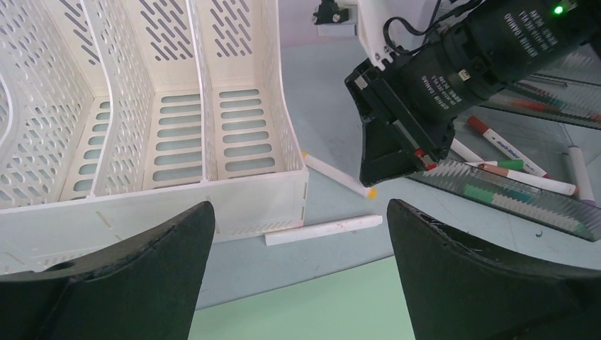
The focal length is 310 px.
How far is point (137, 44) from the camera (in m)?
0.378
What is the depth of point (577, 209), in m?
0.304
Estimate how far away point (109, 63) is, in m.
0.274
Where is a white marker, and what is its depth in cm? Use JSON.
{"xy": [507, 149], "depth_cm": 38.7}
